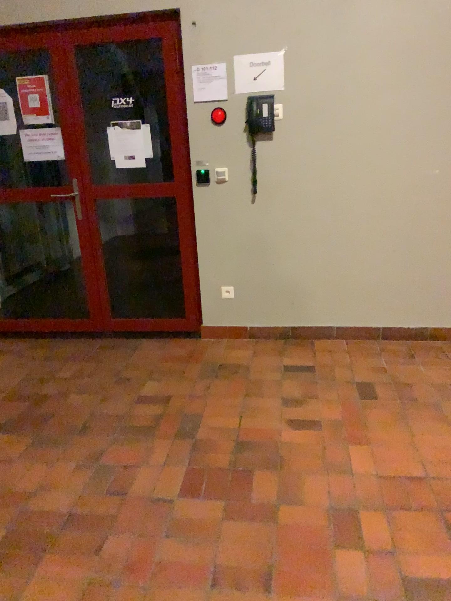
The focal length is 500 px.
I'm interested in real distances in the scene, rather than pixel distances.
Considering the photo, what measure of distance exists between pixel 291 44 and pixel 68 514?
271 centimetres

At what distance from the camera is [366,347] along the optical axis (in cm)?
326

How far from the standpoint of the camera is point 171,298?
443cm

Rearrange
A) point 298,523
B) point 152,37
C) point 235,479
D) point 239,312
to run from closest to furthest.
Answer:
1. point 298,523
2. point 235,479
3. point 152,37
4. point 239,312

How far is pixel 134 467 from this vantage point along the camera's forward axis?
2215 millimetres

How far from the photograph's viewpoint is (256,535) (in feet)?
5.93

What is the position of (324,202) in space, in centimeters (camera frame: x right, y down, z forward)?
(64, -59, 317)

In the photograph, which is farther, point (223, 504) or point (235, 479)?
point (235, 479)

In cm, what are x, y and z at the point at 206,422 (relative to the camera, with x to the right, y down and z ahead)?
(-9, 66, 253)

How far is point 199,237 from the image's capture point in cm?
338

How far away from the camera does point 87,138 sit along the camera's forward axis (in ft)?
11.1

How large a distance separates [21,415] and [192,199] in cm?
168

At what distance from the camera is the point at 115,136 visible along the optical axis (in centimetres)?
334

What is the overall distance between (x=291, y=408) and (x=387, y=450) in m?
0.55

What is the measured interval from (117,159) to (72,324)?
4.35ft

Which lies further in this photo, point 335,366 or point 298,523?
point 335,366

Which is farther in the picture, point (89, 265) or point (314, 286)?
point (89, 265)

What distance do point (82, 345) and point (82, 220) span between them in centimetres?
90

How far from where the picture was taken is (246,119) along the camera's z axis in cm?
307

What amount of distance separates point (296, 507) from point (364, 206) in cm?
194

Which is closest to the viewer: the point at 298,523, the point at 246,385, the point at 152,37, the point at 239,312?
the point at 298,523

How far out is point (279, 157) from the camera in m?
3.13

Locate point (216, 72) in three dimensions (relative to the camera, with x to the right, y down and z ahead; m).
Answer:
(-0.05, -1.34, 3.02)
